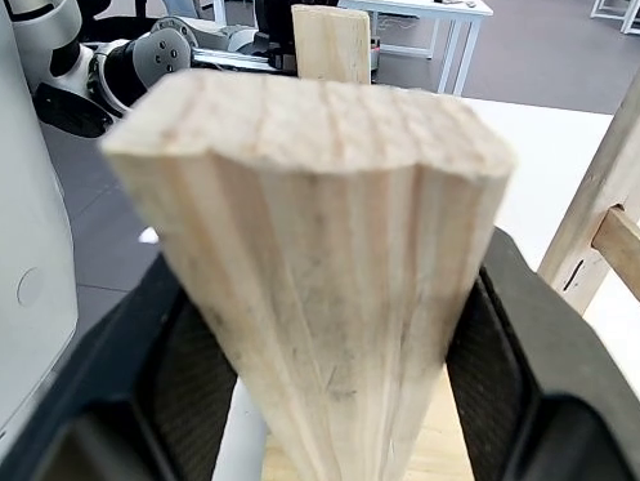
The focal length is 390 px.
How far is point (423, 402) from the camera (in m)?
0.085
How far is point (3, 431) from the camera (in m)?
0.209
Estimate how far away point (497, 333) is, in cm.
5.6
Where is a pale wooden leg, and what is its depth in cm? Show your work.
Location: (322, 212)
Edge pixels: (209, 323), (504, 145)
Size in the image = sqrt((504 - 209)^2 + (323 - 145)^2) = 345 px
Actual size: about 5.5 cm
Depth = focal length * actual size / size in the image = 390 * 5.5 / 345 = 6.2 cm
